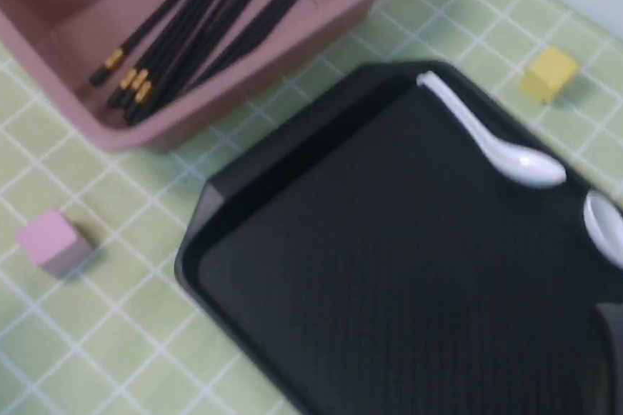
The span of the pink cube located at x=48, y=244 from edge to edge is 5.1 cm.
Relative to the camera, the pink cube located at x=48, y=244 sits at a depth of 47.6 cm.
